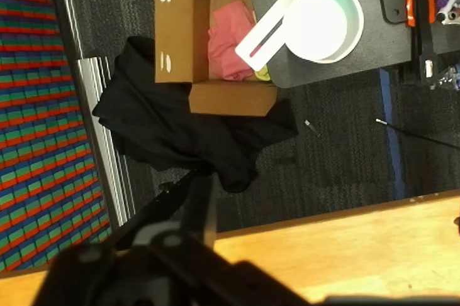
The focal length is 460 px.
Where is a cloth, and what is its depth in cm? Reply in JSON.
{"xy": [168, 137], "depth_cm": 134.6}
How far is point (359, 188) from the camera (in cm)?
140.6
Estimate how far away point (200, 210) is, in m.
0.132
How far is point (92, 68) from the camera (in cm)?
139.7
